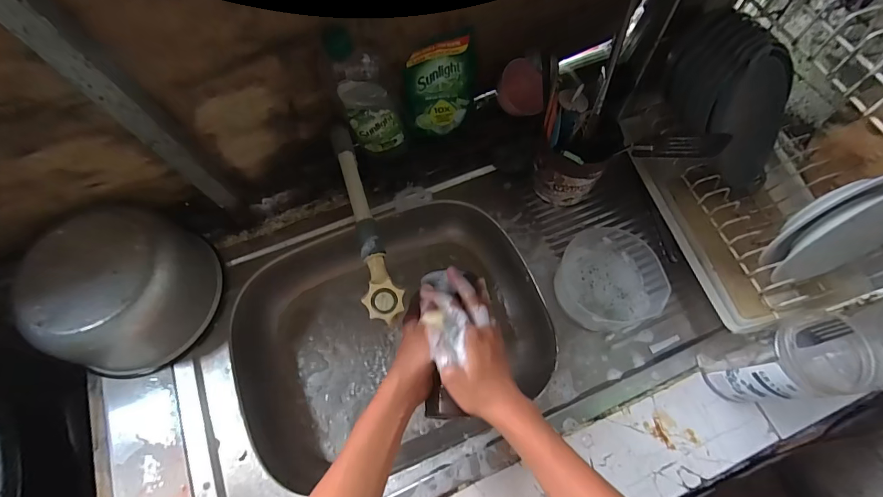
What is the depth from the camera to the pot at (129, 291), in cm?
57.5
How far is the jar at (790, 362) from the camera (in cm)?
50.9
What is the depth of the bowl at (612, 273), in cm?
62.8
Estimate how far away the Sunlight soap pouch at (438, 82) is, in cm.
65.7
